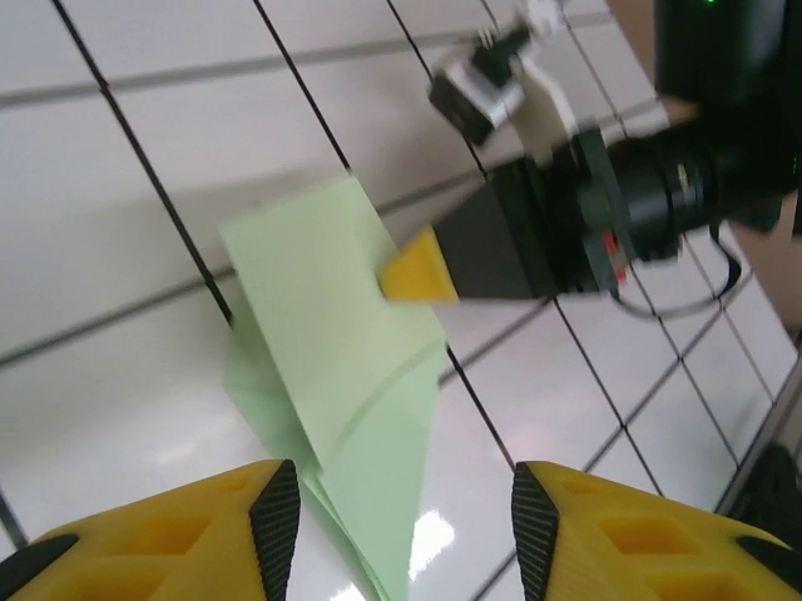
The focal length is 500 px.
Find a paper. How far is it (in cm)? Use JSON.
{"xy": [332, 372], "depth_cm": 20.9}
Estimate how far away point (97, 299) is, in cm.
19.9
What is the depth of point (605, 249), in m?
0.20
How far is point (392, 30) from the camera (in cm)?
33.1
